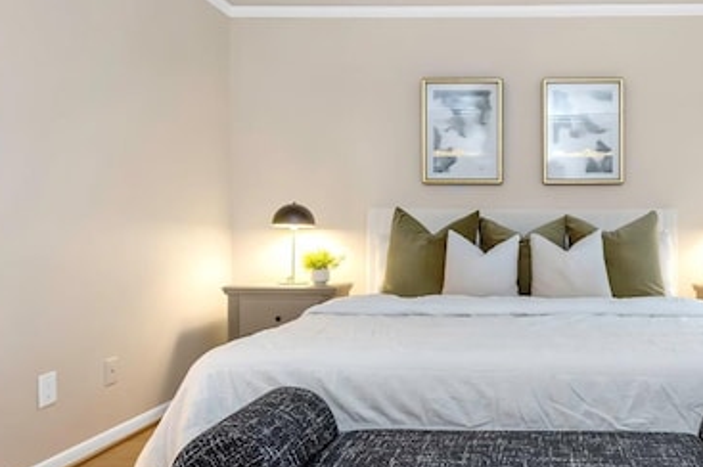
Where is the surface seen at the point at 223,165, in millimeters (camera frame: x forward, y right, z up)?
(4543, -797, 421)

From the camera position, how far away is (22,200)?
111 inches

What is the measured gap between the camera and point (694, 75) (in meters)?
4.13

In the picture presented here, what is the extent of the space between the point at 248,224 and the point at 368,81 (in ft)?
3.96

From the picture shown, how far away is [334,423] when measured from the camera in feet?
6.04

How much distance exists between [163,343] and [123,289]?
50 cm

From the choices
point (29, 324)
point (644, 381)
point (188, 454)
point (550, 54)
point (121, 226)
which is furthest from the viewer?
point (550, 54)

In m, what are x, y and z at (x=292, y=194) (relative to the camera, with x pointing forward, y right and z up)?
(4.55, -0.37, 0.25)

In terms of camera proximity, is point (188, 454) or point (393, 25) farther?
point (393, 25)

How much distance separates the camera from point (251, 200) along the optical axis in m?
4.61

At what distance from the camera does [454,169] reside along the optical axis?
14.2 feet

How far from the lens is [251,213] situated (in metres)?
4.61

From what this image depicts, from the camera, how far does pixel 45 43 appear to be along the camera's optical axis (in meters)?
2.98

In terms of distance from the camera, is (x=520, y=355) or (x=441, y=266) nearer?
(x=520, y=355)

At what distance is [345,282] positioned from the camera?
14.5ft

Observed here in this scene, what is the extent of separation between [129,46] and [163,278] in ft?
3.88

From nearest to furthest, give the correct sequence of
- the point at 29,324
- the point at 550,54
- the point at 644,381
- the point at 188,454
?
the point at 188,454 < the point at 644,381 < the point at 29,324 < the point at 550,54

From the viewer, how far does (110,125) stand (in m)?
3.39

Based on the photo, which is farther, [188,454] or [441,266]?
[441,266]

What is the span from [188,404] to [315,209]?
8.45ft

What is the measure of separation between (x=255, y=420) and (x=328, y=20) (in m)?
3.47

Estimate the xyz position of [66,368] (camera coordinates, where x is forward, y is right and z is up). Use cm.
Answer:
(303, -119, -58)

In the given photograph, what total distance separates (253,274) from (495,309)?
2.16 meters
